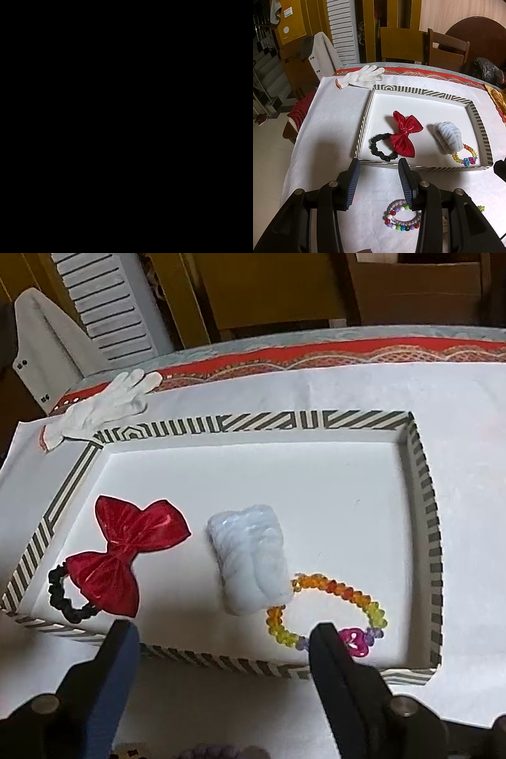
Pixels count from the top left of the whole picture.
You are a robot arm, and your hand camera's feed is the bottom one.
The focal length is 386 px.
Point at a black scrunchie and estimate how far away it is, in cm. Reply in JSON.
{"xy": [124, 554], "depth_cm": 30.7}
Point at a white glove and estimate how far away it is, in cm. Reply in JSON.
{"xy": [105, 406], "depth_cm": 50.5}
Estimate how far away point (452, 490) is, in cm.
28.5
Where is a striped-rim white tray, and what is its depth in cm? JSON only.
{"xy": [423, 503], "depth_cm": 26.0}
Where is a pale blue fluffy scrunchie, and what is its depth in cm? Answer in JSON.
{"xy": [250, 559], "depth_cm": 24.5}
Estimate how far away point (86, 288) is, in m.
0.91
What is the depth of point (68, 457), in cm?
46.7
